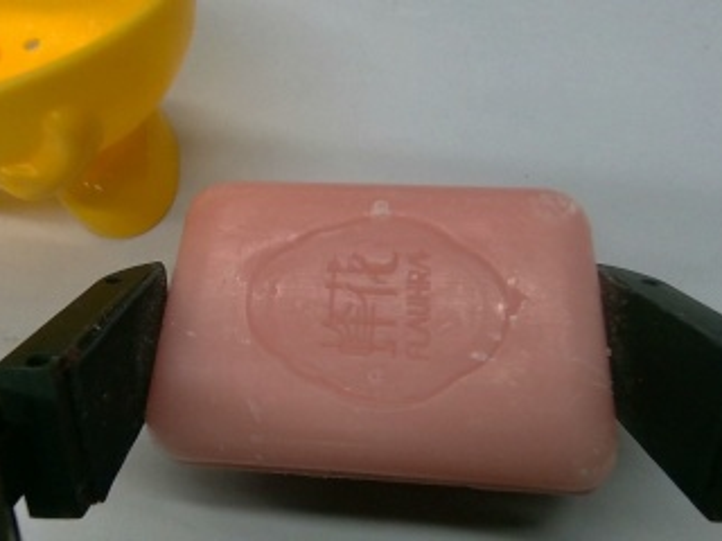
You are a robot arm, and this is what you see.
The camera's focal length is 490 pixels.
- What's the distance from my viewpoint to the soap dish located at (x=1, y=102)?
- Approximately 6.8 centimetres.
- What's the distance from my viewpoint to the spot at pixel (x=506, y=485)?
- Approximately 7.5 centimetres.
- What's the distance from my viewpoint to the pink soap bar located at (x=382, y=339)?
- Approximately 7.6 centimetres.
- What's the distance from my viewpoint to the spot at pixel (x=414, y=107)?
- Approximately 13.2 centimetres.
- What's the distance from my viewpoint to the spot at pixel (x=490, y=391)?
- Approximately 7.4 centimetres.
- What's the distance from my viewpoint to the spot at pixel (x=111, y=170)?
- Approximately 10.6 centimetres.
